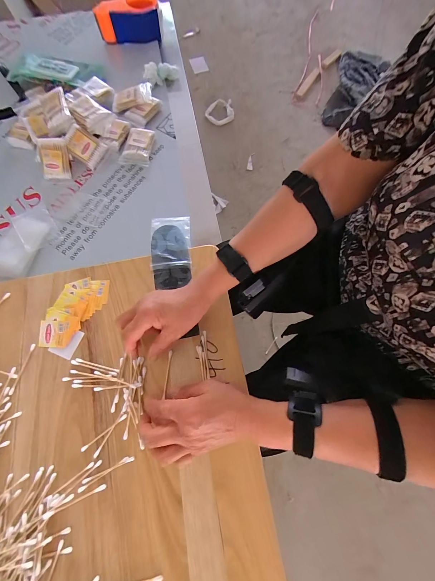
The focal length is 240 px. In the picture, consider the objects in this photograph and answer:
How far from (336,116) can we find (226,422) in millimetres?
1331

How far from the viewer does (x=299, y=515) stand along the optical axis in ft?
2.364

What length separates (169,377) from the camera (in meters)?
0.349

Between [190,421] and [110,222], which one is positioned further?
[110,222]

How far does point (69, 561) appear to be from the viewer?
0.955 ft

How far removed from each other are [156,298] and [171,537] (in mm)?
290

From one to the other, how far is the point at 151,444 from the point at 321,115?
1.435 m

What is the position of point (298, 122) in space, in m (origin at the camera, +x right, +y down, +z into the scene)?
(0.379, -0.786, 1.145)

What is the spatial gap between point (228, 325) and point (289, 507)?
71.5cm

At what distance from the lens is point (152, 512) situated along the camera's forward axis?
30.3 centimetres

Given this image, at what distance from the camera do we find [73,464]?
12.57 inches

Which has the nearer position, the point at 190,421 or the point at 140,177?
the point at 190,421

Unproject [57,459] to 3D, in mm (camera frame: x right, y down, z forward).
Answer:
(-211, 223, 322)

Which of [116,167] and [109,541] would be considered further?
[116,167]

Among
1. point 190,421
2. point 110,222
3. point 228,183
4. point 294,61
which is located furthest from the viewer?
point 294,61

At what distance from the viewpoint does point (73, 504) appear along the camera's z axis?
30.3 centimetres

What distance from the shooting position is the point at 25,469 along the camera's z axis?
0.320 m

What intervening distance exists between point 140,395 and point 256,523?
8.25 inches

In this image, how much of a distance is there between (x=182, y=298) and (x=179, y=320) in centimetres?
2.9

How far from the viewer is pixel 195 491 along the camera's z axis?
307 millimetres

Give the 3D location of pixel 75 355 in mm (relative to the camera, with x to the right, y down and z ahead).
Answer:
(-212, 96, 364)

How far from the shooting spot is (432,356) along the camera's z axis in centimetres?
20.2

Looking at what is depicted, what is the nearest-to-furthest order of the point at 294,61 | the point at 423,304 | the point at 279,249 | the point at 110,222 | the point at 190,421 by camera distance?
the point at 423,304 < the point at 190,421 < the point at 279,249 < the point at 110,222 < the point at 294,61
